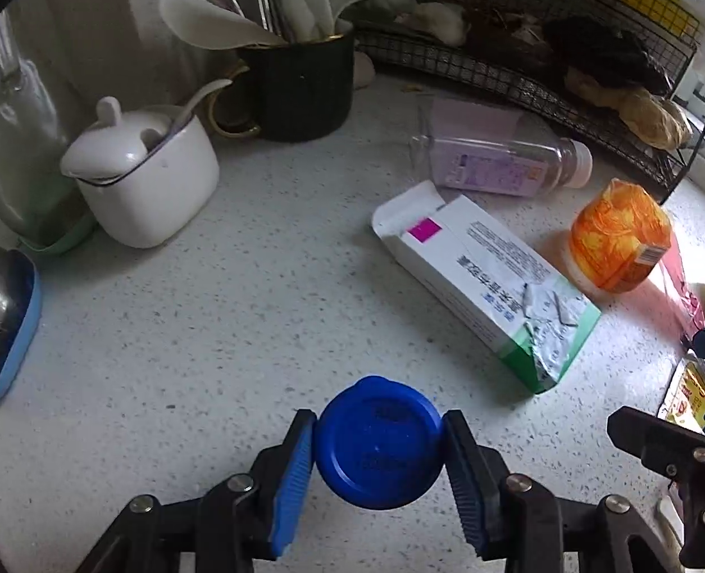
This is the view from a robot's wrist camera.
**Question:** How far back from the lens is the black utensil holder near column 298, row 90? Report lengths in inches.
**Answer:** 8.4 inches

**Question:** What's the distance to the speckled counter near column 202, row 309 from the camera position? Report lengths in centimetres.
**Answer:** 18.0 centimetres

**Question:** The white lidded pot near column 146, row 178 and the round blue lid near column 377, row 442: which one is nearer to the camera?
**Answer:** The round blue lid

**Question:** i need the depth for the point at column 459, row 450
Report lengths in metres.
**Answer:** 0.084 metres

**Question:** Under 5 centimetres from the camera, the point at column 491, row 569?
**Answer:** No

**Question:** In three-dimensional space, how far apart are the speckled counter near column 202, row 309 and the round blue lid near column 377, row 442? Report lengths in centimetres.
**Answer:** 12.9 centimetres

